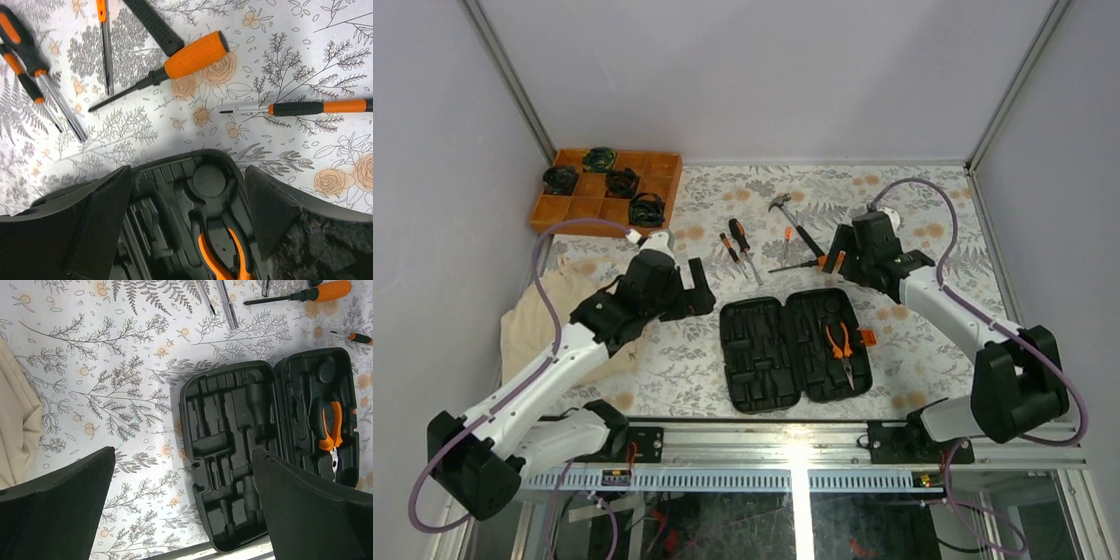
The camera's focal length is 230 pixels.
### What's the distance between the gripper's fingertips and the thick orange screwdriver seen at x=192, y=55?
12.0 cm

